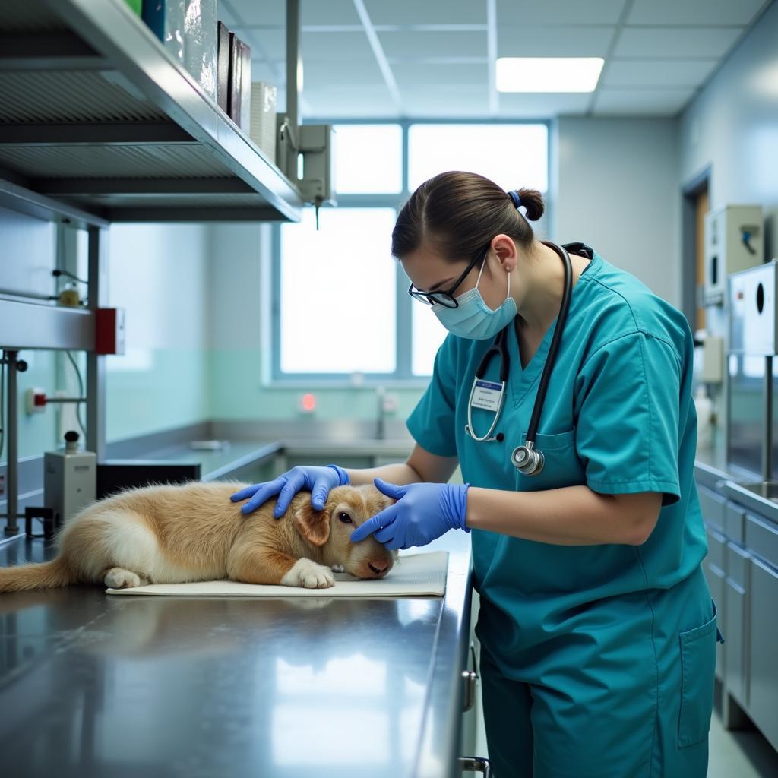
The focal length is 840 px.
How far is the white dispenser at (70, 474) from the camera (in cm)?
205.9
